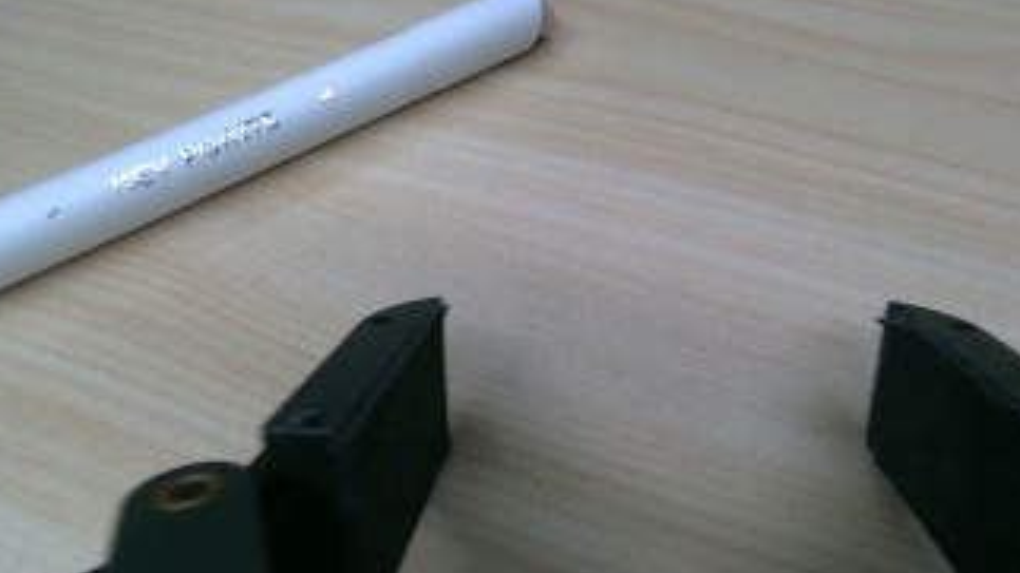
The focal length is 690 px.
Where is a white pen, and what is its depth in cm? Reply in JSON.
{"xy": [26, 232], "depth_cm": 11.2}
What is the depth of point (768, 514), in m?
0.101
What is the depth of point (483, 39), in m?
0.135
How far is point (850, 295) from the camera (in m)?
0.118
